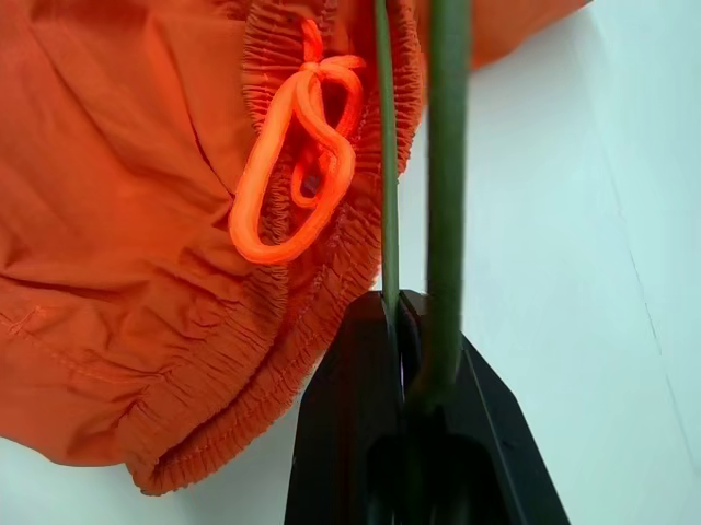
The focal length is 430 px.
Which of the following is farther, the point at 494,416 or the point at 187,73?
the point at 187,73

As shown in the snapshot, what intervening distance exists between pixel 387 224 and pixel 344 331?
2.6 cm

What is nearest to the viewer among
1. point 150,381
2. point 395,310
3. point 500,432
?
point 500,432

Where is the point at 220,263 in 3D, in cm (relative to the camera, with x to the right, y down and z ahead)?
(-3.4, 0.0, 12.1)

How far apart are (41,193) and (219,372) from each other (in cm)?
7.9

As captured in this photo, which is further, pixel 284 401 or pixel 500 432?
pixel 284 401

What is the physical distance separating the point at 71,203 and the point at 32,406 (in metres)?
0.06

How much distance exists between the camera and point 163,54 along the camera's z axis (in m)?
0.13

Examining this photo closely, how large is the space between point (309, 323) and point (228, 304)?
25 millimetres

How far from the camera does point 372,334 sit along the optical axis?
7.6 cm

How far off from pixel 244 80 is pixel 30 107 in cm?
6.7

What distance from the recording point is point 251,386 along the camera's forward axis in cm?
11.2

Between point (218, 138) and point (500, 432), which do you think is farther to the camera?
point (218, 138)

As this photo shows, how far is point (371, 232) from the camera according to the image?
0.337ft

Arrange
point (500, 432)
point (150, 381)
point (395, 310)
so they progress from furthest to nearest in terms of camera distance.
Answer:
point (150, 381)
point (395, 310)
point (500, 432)

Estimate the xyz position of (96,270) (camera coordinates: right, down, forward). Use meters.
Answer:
(-0.073, 0.003, 0.126)

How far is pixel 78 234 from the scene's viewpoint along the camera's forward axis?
13.0 cm

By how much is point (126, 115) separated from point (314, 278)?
80mm

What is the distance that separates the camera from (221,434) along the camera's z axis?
11.0cm

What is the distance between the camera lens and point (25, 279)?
0.12 meters

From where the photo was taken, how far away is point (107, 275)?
0.13m

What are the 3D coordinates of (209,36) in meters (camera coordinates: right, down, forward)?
(-0.040, -0.067, 0.128)

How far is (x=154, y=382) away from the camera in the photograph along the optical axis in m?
0.12
